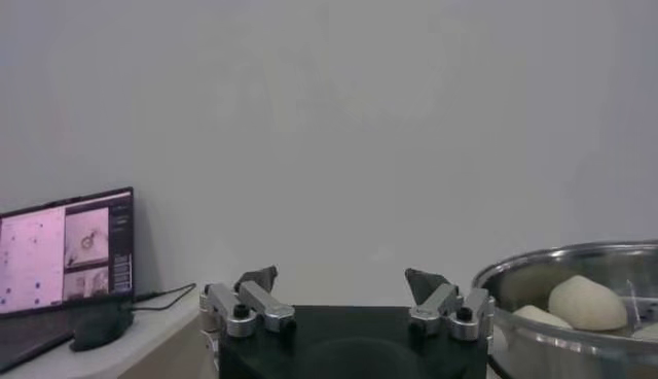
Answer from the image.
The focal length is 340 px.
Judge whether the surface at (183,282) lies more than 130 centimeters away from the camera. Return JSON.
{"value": false}
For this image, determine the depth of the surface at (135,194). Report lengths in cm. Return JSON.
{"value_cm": 77.8}
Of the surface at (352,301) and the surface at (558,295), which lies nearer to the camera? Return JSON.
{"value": "surface at (558,295)"}
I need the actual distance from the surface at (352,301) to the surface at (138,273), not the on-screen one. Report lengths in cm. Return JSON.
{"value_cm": 49.6}
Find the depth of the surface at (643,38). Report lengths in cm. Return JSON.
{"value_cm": 59.8}
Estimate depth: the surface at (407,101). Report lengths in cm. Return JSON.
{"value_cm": 67.5}
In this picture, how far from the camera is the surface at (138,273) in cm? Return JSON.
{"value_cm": 77.6}
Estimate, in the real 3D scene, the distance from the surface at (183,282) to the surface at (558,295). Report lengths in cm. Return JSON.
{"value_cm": 70.7}
